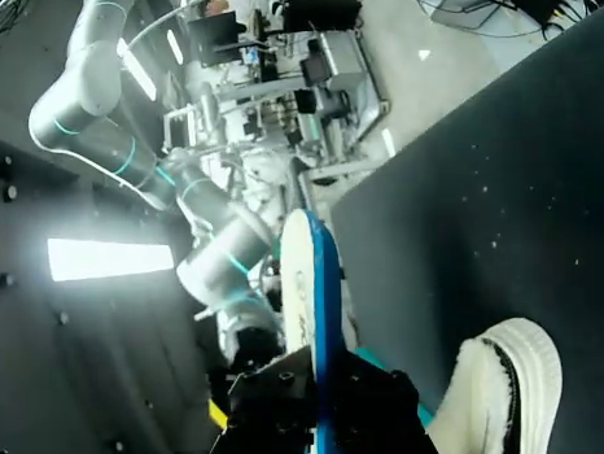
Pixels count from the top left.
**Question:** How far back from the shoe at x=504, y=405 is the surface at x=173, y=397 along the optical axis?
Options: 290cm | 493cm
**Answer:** 290cm

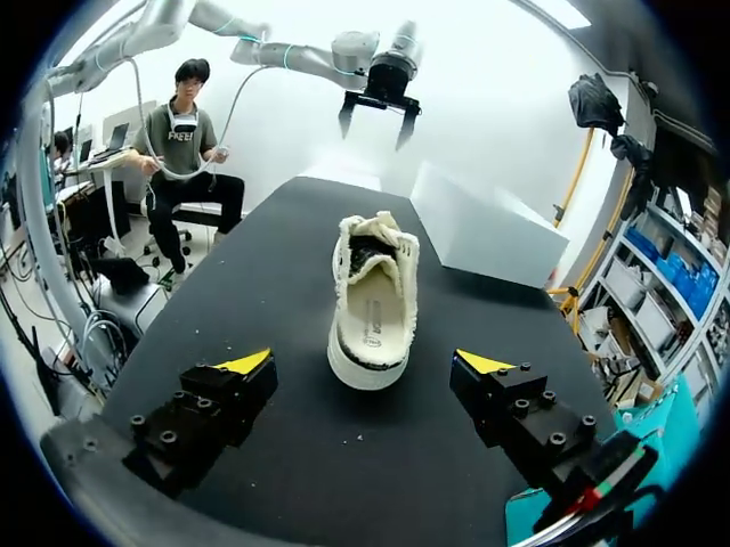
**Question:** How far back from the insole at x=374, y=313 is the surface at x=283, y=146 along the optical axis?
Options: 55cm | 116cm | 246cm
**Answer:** 116cm

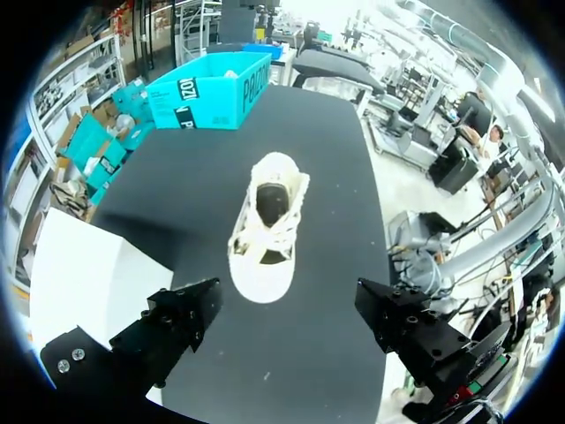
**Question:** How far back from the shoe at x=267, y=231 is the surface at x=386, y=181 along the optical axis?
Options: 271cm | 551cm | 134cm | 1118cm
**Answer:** 134cm

